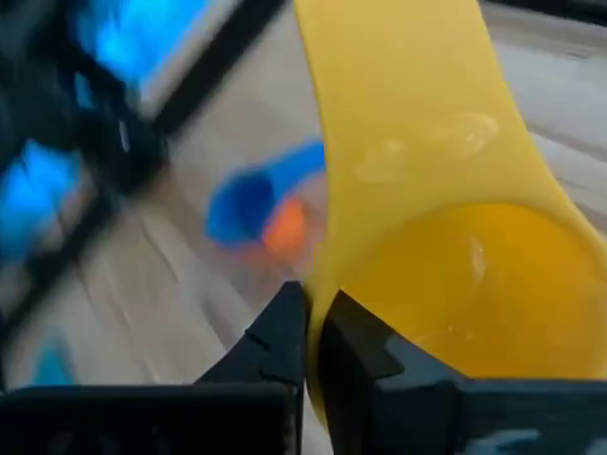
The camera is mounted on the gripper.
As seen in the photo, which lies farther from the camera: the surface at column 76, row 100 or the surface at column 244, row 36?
The surface at column 244, row 36

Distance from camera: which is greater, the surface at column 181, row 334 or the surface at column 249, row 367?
The surface at column 181, row 334

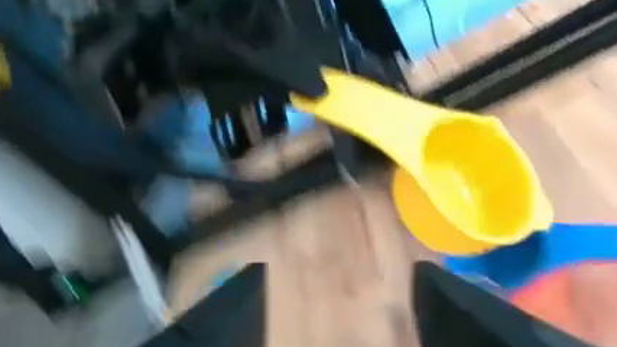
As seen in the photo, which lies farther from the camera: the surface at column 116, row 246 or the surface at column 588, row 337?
The surface at column 116, row 246

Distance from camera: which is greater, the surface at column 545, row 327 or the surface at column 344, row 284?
The surface at column 344, row 284

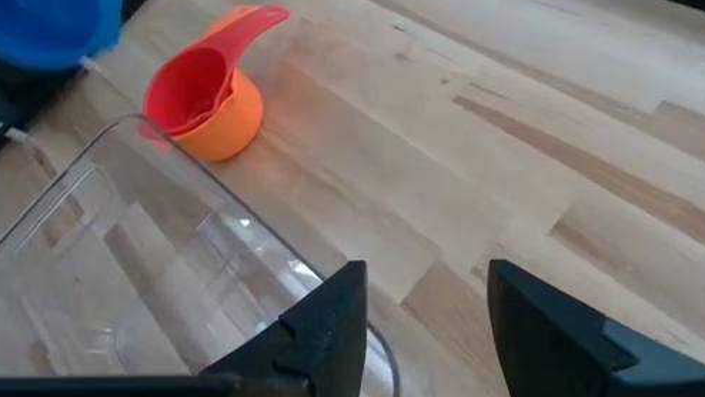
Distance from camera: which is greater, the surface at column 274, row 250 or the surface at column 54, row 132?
The surface at column 54, row 132

